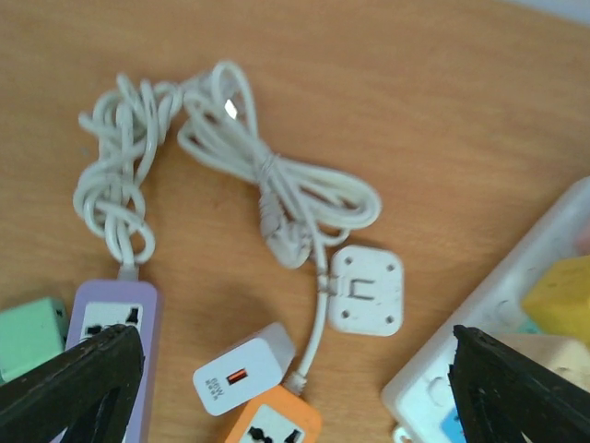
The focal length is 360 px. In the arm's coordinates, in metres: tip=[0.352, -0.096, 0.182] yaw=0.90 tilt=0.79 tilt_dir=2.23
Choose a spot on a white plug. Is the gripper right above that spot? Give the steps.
White plug: pixel (254, 365)
Going straight down, the gripper lands at: (247, 339)
Offset right in the image ≈ 0.005 m
Offset up in the image ≈ -0.014 m
Image right, in the arm's axes = (cos(yaw), sin(yaw)) = (cos(0.90), sin(0.90)) = (0.622, 0.783)
Image up, in the arm's axes = (-sin(yaw), cos(yaw)) = (-0.783, 0.622)
Move = offset right · image right + offset up · image up = 0.005 · (0.622, 0.783) + (-0.014) · (-0.783, 0.622) = (0.014, -0.005) m
New position = tip + move = (0.352, -0.096) + (0.014, -0.005) = (0.366, -0.101) m
Length of the move = √(0.014² + (-0.005)²) = 0.015 m
Lined up (within 0.02 m)? 0.015 < 0.02, so yes
